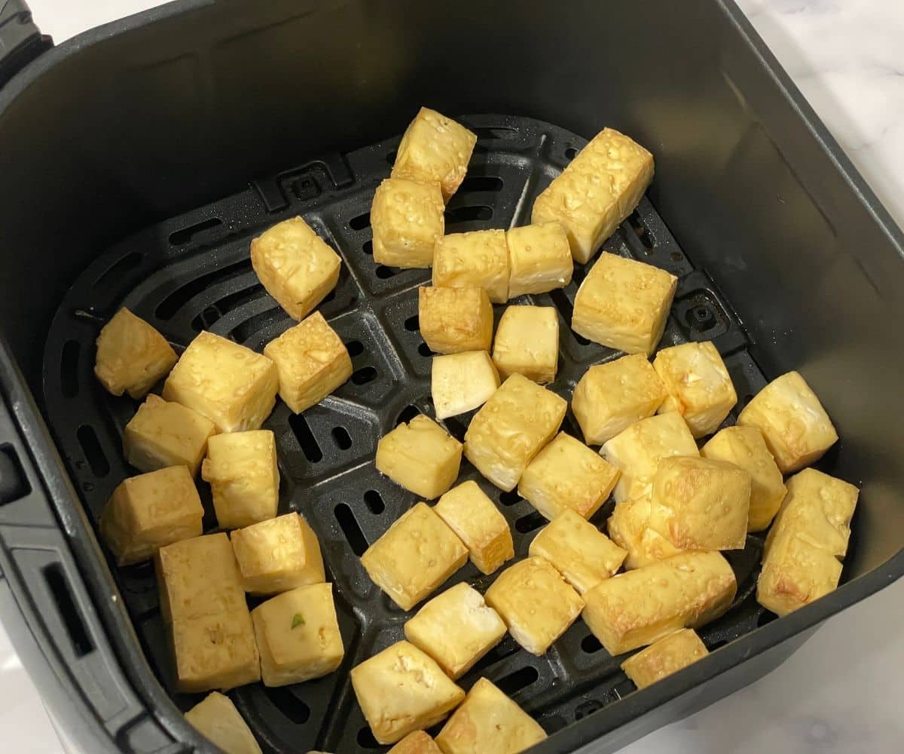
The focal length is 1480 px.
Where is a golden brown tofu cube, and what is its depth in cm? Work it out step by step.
Location: (660, 599)
Endpoints: (587, 624), (732, 574)
Apparent size = √((732 − 587)² + (624 − 574)²) = 153 px
Physical size ≈ 4.6 cm
Depth = focal length × physical size / apparent size = 1480 × 4.6 / 153 = 44.5 cm
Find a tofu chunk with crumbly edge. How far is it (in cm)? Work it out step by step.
Location: (805, 541)
Endpoints: (778, 614), (831, 476)
Apparent size = √((831 − 778)² + (614 − 476)²) = 148 px
Physical size ≈ 4.4 cm
Depth = focal length × physical size / apparent size = 1480 × 4.4 / 148 = 44.0 cm
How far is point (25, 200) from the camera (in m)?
0.459
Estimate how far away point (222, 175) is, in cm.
51.0
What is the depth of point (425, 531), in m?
0.454
